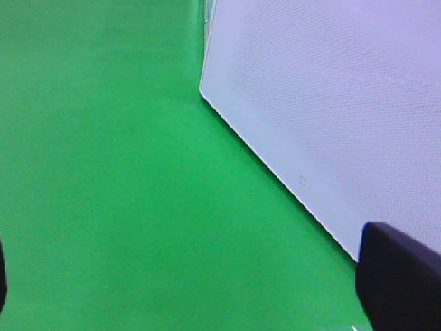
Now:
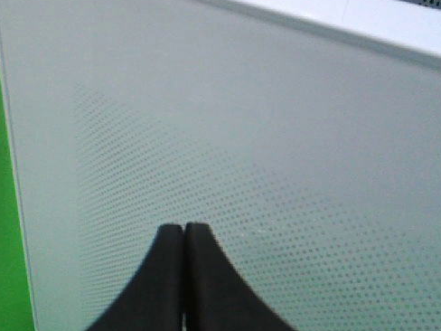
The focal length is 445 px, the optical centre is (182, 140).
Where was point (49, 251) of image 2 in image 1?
[224, 35]
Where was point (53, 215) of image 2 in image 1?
[232, 14]
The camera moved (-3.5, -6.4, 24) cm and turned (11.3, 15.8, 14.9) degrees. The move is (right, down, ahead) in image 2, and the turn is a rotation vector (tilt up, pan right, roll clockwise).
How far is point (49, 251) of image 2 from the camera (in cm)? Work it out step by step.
Same point in image 1: (224, 35)
Lens distortion: small
Without the rotation = (224, 35) rotated by (-11.3, -15.8, -14.9) degrees = (85, 132)
Shift in y = 132 − 251 = -119 px
Pixels from centre = 132 − 140 = -8 px
Depth = (focal length × move down − pixels from centre × move ahead) ÷ shift = (445 × (-6.4) − (-8) × 24) ÷ (-119) = (-2848 − (-192)) ÷ (-119) = -2656 ÷ (-119) = 22.3 cm
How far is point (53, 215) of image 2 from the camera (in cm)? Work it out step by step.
Same point in image 1: (232, 14)
Lens distortion: small
Without the rotation = (232, 14) rotated by (-11.3, -15.8, -14.9) degrees = (87, 111)
Shift in y = 111 − 215 = -104 px
Pixels from centre = 111 − 140 = -29 px
Depth = (focal length × move down − pixels from centre × move ahead) ÷ shift = (445 × (-6.4) − (-29) × 24) ÷ (-104) = (-2848 − (-696)) ÷ (-104) = -2152 ÷ (-104) = 20.7 cm
